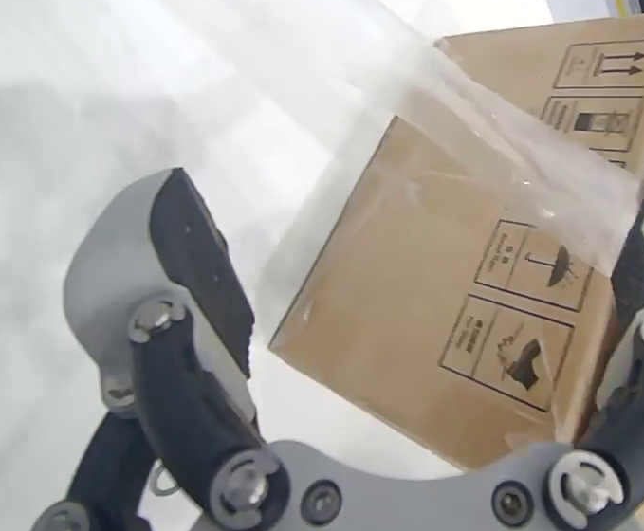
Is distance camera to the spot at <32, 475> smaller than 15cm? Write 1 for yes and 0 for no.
0
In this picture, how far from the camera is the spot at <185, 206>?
11.2cm
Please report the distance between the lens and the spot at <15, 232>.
18.2cm
